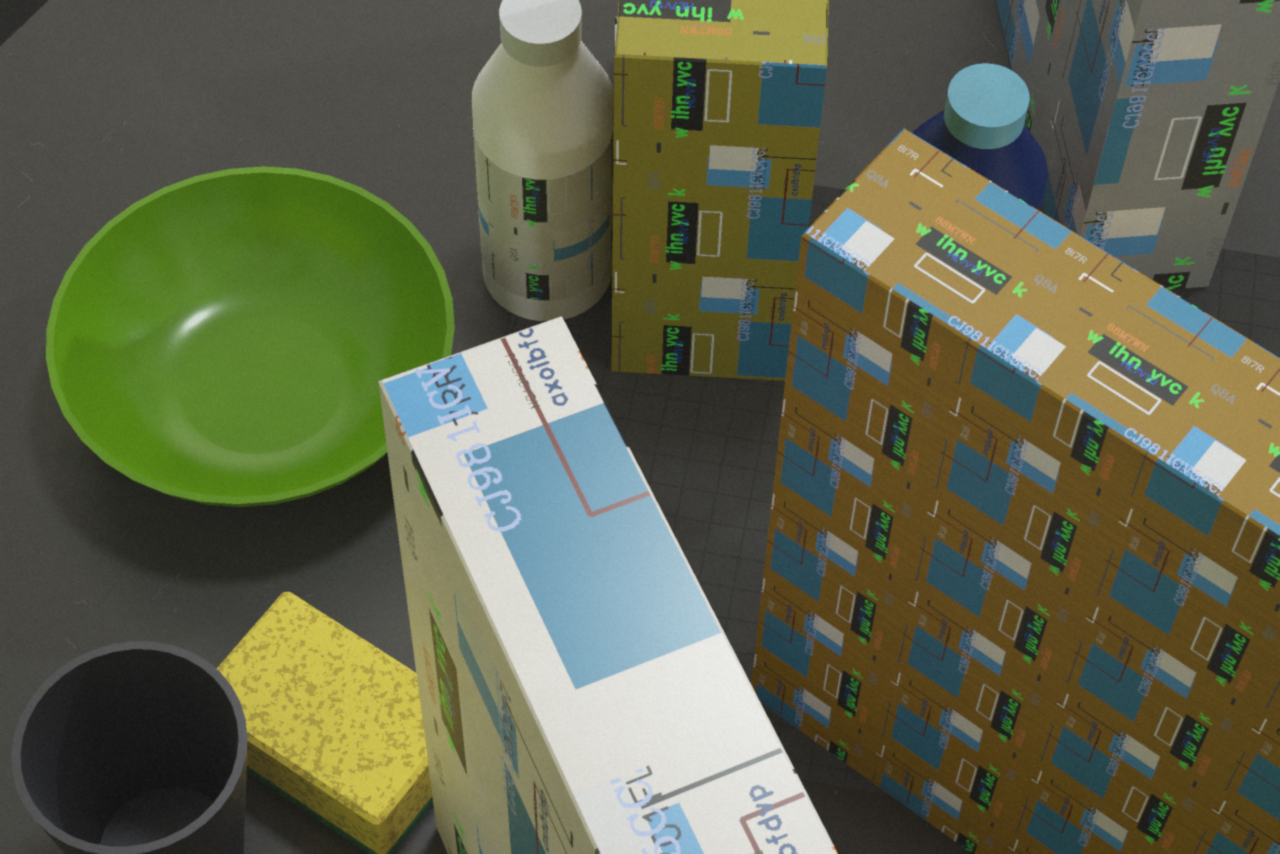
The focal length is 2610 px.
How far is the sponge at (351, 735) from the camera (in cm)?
95.6
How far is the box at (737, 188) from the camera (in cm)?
95.7
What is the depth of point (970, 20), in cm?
116.8
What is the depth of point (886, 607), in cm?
86.3
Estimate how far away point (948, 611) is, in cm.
83.7
